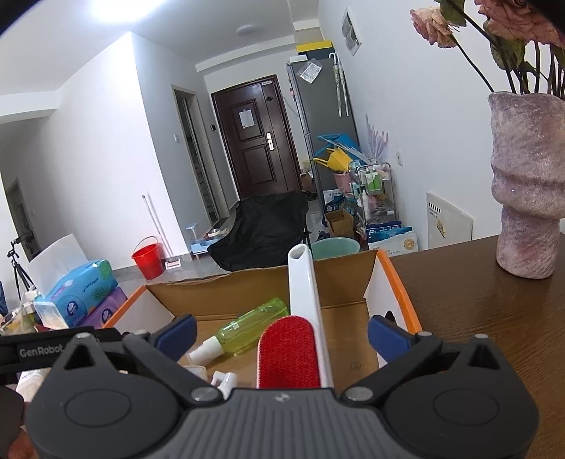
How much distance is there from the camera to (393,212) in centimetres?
174.9

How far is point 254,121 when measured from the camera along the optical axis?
403.0cm

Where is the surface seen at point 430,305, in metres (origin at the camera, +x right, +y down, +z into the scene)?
(0.174, 0.059, 0.273)

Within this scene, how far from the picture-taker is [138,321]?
1.003ft

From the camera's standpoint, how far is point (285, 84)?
370.0 cm

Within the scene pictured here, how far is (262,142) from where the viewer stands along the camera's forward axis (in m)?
4.187

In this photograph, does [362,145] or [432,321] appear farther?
[362,145]

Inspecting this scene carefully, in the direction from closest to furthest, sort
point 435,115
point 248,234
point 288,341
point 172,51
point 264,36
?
point 288,341
point 435,115
point 248,234
point 172,51
point 264,36

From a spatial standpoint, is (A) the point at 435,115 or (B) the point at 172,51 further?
(B) the point at 172,51

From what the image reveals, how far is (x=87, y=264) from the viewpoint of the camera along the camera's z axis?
34.8 cm

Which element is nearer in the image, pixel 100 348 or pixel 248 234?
pixel 100 348

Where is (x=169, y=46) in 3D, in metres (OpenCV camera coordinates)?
(-1.497, -2.737, 2.386)

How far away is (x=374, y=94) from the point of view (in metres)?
1.527

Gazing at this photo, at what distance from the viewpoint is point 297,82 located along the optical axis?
2.289 meters

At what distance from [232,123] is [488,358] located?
4.696 meters

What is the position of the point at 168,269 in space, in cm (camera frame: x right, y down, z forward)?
(-123.9, 16.1, 265.5)

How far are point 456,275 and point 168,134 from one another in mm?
3017

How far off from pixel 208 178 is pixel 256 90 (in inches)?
69.90

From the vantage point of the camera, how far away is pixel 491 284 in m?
0.263

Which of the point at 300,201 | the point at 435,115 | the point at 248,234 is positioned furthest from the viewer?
the point at 248,234

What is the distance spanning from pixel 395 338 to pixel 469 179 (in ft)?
3.078

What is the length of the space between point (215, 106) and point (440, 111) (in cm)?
413.0

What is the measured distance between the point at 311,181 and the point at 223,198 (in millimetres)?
1349
